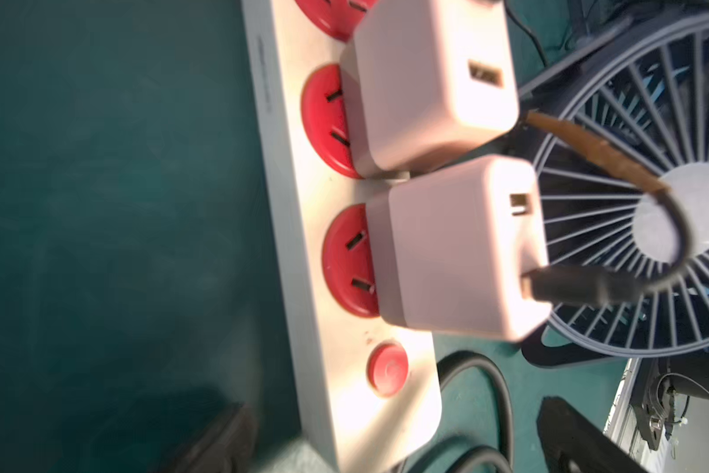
### Work out how far left or right the white power strip is from the claw. [cm]
Measured sideways from the fingers, the position of the white power strip is 1.1 cm left.

### Report the depth value at the white power strip. [cm]
The z-distance from the camera to the white power strip is 9.5 cm.

